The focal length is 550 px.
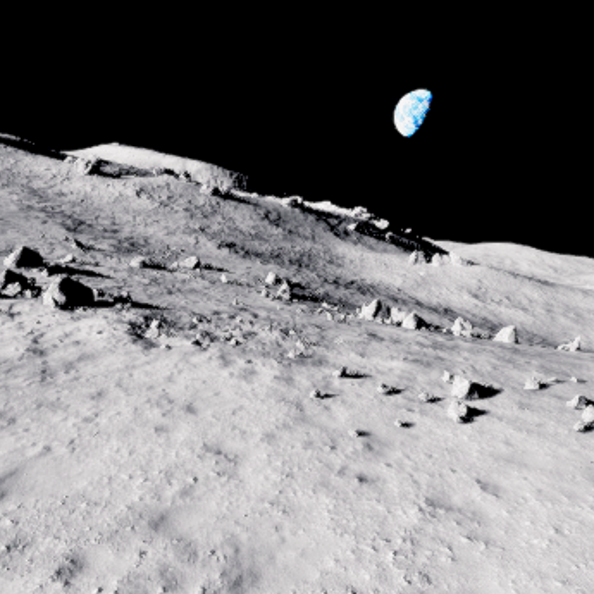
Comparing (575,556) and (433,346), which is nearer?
(575,556)

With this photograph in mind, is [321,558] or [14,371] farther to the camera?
[14,371]

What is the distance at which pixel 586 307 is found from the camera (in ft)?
241

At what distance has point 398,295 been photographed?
66482mm

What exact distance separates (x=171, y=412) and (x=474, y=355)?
9904 millimetres

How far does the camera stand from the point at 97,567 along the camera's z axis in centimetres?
699

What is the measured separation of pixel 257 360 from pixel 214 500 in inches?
304

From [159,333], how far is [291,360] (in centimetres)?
478

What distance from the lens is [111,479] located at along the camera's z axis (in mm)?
9051

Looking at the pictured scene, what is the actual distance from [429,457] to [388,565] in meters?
3.16

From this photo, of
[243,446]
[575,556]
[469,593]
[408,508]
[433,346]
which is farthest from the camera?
[433,346]

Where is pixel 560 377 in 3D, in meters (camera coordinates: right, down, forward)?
(7.31, 2.27, 14.21)

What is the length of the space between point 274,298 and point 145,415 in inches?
1170

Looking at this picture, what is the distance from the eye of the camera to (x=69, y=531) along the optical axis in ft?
25.4

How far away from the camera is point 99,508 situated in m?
8.25

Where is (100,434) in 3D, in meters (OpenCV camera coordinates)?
(-3.44, 2.53, 10.64)

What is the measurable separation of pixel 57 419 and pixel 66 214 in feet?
219

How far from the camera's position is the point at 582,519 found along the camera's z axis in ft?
24.4

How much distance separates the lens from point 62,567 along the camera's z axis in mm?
7014

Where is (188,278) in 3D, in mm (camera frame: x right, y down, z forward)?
(-7973, -1304, 44648)

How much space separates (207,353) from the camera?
1664cm

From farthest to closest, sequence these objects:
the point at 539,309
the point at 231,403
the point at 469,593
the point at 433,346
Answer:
the point at 539,309 > the point at 433,346 > the point at 231,403 > the point at 469,593
